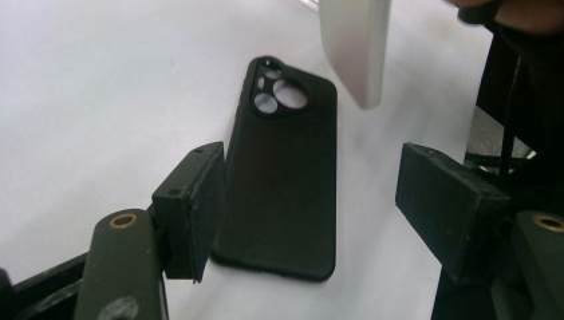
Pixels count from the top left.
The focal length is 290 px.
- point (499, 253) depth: 0.071 m
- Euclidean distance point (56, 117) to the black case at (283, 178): 0.141 m
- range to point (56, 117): 0.172 m
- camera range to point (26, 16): 0.196 m
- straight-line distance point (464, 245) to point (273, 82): 0.180 m
